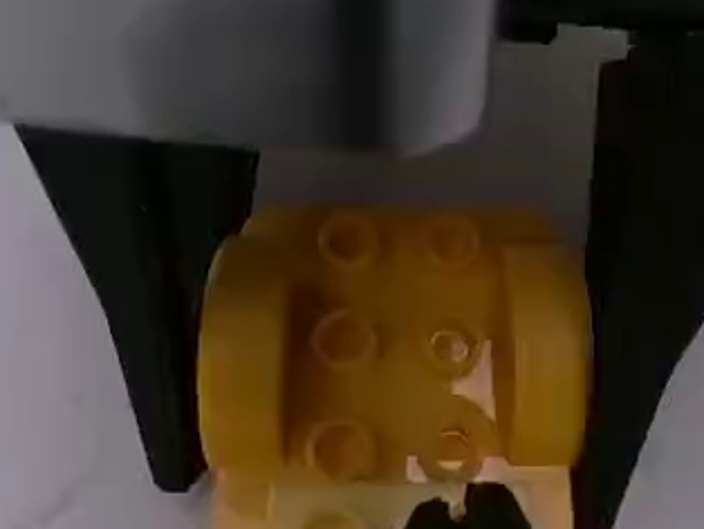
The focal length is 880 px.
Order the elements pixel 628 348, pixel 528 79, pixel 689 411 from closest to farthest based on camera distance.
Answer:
1. pixel 628 348
2. pixel 689 411
3. pixel 528 79

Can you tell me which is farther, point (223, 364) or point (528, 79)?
point (528, 79)

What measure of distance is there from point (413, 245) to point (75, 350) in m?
0.07

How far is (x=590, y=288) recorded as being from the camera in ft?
0.38

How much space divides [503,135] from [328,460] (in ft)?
0.27

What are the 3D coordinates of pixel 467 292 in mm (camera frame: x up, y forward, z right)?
(-4, 122, 16)

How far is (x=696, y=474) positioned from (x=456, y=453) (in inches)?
2.05

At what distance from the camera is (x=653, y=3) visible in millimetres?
85

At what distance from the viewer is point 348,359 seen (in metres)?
0.12

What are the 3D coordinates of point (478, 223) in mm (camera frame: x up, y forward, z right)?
(6, 125, 18)

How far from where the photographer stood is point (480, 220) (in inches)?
4.96

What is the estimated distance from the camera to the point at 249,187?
0.15m

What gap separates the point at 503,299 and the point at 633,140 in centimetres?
2.9

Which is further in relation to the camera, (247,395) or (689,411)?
(689,411)

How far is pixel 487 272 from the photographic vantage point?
0.400ft

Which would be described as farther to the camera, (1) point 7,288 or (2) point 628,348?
(1) point 7,288

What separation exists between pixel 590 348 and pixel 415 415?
2.5 centimetres

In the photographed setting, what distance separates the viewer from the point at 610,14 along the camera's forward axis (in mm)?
87

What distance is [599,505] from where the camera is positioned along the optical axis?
12.7 cm

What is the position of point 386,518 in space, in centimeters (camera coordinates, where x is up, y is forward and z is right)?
(-3.3, 11.5, 0.5)

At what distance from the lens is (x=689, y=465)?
0.14 metres

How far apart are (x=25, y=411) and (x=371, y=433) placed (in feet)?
0.22

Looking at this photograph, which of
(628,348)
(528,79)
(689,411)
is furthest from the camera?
(528,79)
